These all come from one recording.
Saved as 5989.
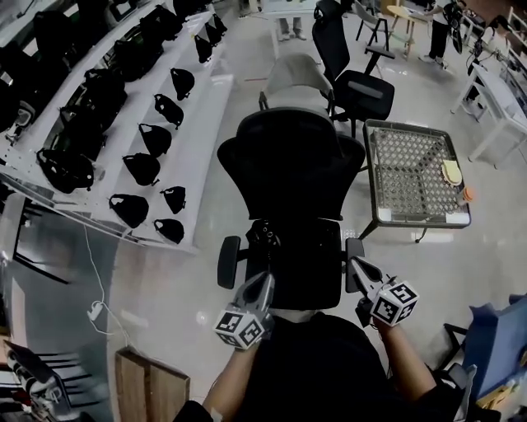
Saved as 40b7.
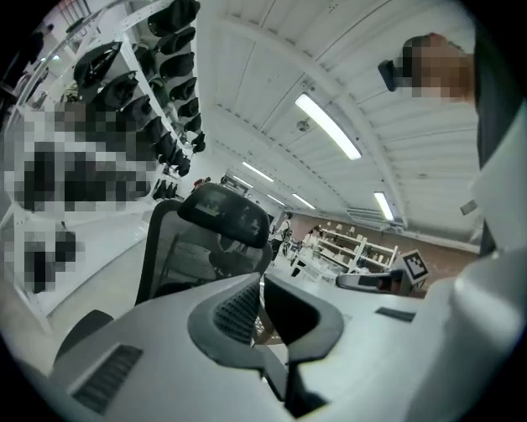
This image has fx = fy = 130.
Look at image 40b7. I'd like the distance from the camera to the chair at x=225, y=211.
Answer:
approximately 1.6 ft
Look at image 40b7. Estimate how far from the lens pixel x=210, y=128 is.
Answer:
approximately 10.9 ft
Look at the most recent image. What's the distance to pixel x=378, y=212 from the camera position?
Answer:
approximately 9.8 ft
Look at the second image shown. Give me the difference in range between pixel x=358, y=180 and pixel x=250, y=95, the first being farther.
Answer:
approximately 2.4 ft
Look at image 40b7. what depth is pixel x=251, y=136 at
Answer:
approximately 9.2 ft
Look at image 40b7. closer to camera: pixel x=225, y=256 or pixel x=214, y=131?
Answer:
pixel x=225, y=256
